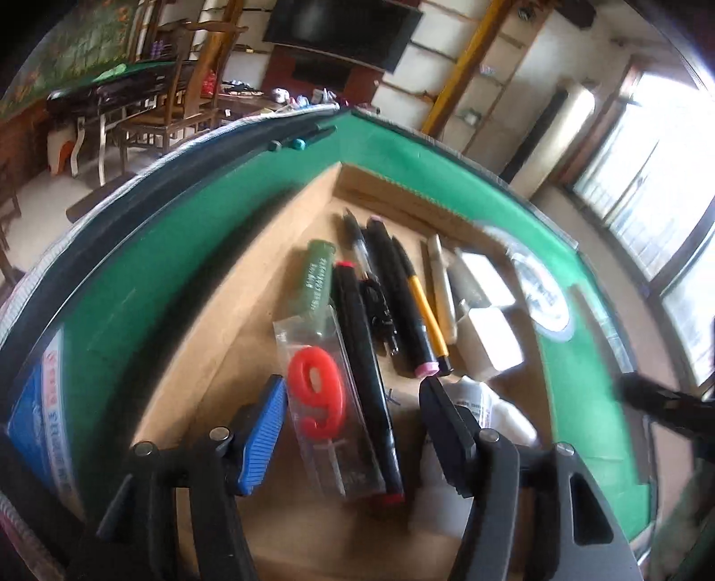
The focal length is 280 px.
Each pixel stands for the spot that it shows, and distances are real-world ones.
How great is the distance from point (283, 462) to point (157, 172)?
0.25 m

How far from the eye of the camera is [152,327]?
0.394ft

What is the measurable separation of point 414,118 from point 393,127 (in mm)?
1830

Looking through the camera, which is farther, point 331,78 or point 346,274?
point 331,78

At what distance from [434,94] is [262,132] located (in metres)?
2.25

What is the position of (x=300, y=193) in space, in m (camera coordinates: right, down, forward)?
(-0.036, -0.079, 0.173)

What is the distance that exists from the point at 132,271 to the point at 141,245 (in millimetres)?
25

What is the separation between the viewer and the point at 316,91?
1818 mm

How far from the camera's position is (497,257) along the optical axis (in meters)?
0.26

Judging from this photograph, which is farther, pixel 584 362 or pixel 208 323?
pixel 584 362

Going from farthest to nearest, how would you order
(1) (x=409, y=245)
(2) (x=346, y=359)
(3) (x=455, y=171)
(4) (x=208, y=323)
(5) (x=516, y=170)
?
(5) (x=516, y=170) → (3) (x=455, y=171) → (1) (x=409, y=245) → (2) (x=346, y=359) → (4) (x=208, y=323)

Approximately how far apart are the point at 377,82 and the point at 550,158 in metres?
1.53

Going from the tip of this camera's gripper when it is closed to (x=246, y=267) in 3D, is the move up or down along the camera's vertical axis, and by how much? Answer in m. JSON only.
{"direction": "up", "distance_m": 0.055}

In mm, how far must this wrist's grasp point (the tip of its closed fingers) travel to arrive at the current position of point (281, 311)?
57

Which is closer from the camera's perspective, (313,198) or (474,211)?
(313,198)

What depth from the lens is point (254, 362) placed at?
130 millimetres

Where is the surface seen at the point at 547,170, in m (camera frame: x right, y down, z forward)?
(1.518, -1.078, 1.535)

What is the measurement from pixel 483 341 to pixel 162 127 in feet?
4.49

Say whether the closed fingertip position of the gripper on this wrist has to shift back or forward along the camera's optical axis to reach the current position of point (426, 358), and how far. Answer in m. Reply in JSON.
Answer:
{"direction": "forward", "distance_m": 0.021}

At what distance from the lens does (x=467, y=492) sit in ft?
0.20

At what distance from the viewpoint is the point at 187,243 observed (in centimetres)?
16.1

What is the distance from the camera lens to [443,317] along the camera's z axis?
0.618 feet

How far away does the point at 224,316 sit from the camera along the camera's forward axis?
116mm

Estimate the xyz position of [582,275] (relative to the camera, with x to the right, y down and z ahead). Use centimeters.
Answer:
(61.1, -8.8, 53.5)

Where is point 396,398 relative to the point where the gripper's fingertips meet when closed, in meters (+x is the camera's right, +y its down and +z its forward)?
(0.024, 0.015, 0.014)

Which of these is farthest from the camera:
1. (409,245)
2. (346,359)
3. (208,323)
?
(409,245)

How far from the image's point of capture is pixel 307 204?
19.0 cm
